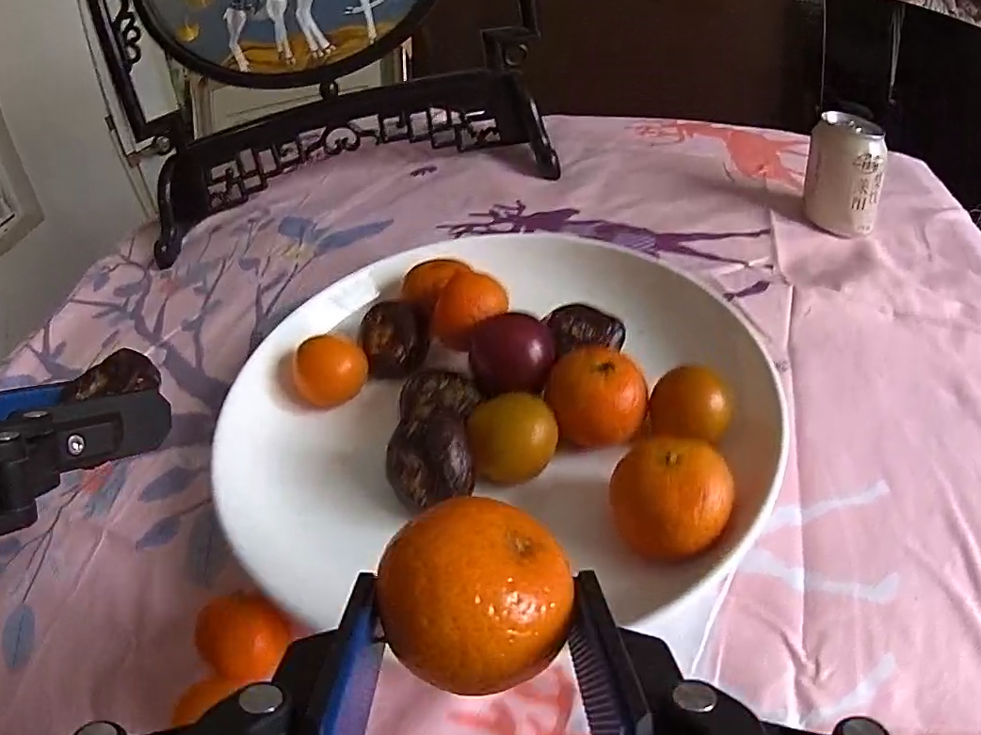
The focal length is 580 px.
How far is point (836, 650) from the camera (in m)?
0.174
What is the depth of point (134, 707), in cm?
19.2
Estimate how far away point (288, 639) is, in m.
0.191
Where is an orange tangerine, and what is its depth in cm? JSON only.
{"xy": [477, 593], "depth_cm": 10.2}
